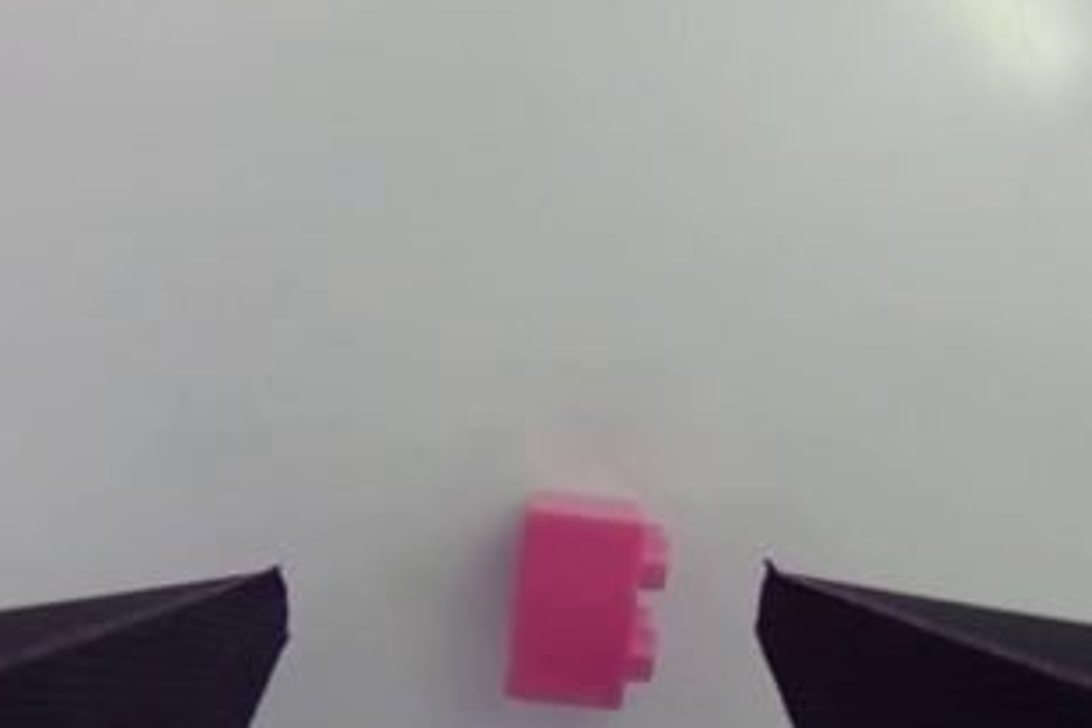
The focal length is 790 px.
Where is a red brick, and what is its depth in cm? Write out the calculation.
Location: (582, 600)
Edge pixels: (513, 593), (649, 606)
Size in pixels = √((649 - 513)² + (606 - 593)²) = 137 px
True size ≈ 2.2 cm
Distance from the camera = focal length × true size / size in pixels = 790 × 2.2 / 137 = 12.7 cm
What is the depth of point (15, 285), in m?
0.171
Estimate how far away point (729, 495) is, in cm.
15.0
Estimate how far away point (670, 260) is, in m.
0.153
